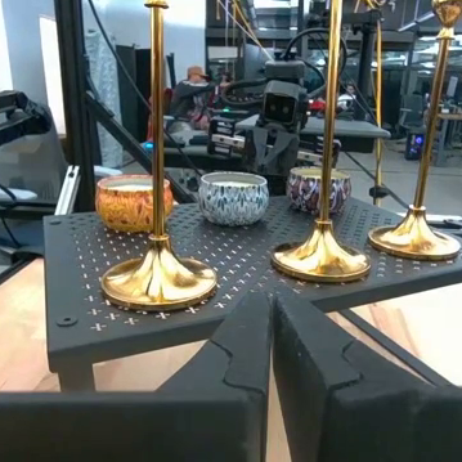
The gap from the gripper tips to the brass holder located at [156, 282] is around 13 cm.
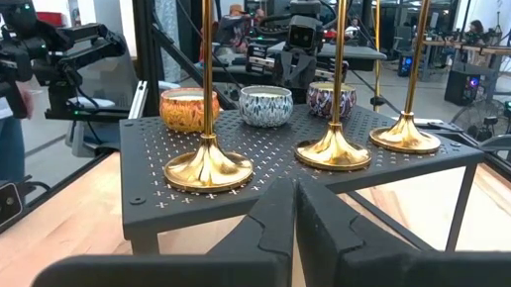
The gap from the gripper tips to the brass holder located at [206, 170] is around 13 cm.
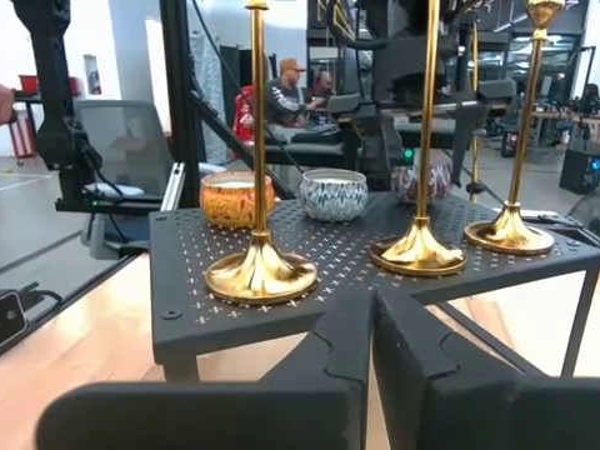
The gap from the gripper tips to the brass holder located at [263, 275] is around 13 cm.
